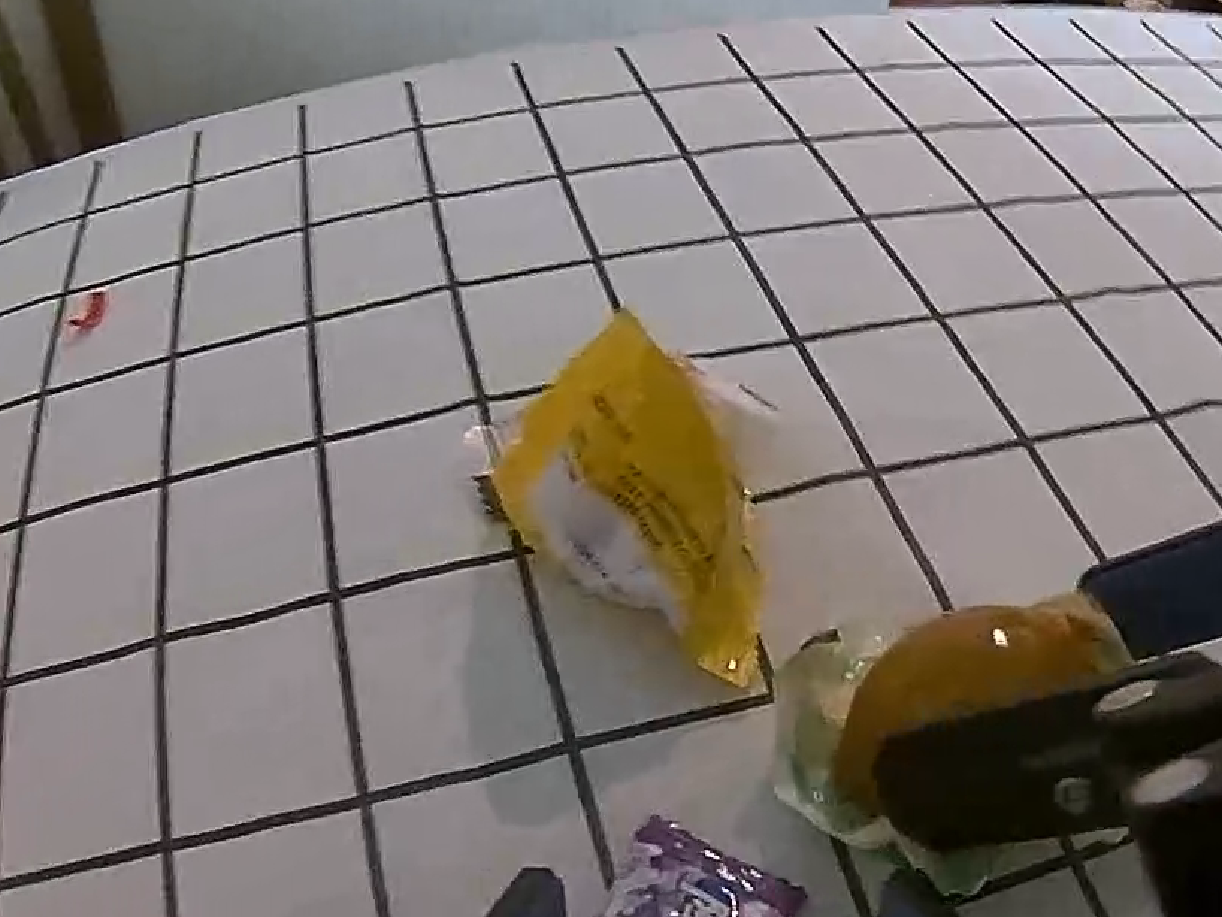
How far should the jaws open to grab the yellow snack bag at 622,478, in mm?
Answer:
roughly 36 millimetres
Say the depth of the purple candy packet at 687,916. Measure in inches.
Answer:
That's 6.5 inches.
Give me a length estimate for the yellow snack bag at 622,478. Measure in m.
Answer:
It's 0.052 metres long.
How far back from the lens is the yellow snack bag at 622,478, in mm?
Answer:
I'd estimate 192 millimetres.
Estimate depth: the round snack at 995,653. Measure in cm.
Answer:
I'd say 17.6 centimetres.
